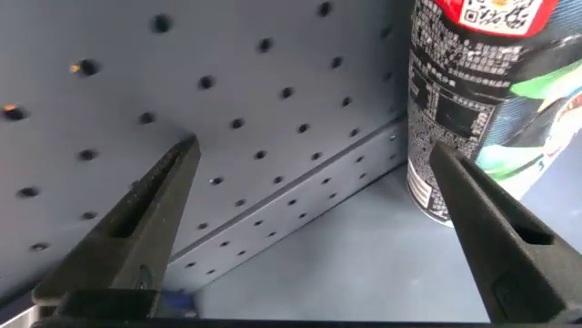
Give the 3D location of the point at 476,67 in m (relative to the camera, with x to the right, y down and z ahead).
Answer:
(0.061, -0.032, 0.096)

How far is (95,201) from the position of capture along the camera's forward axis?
0.116m

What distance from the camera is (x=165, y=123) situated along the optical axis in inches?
4.15

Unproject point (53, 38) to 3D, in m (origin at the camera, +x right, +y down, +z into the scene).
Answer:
(-0.059, -0.032, 0.073)

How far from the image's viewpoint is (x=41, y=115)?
85mm

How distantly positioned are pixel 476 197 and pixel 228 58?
0.091 m

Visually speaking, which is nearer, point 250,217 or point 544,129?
point 544,129

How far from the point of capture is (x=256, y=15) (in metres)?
0.092

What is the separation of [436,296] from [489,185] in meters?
0.103

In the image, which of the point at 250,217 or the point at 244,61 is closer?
the point at 244,61

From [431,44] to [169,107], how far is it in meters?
0.093

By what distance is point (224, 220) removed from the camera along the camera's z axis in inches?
6.53

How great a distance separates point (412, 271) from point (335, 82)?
0.125 m

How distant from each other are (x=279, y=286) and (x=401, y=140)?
0.123 meters

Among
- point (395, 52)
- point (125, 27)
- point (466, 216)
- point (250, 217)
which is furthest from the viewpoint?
point (250, 217)

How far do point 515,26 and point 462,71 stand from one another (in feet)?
0.065

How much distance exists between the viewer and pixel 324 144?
0.155 m

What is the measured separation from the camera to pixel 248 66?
0.339 ft

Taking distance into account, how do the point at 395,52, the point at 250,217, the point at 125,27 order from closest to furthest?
the point at 125,27
the point at 395,52
the point at 250,217

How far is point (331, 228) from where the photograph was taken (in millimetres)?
207

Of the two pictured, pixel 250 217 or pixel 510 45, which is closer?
pixel 510 45

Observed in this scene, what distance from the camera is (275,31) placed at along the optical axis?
98 mm

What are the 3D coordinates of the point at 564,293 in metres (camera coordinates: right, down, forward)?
(0.060, 0.028, 0.065)
